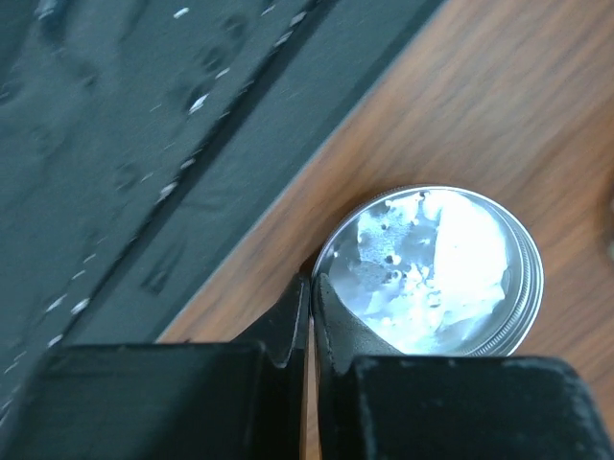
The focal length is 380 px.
More than 30cm between the camera and the spot at pixel (188,70)?
1: No
2: Yes
1
More than 30cm between the camera and the spot at pixel (175,57)?
1: Yes
2: No
2
More than 5cm between the camera and the spot at pixel (210,68)?
1: No
2: Yes
2
More than 11cm between the camera and the spot at pixel (164,324)?
1: Yes
2: No
1
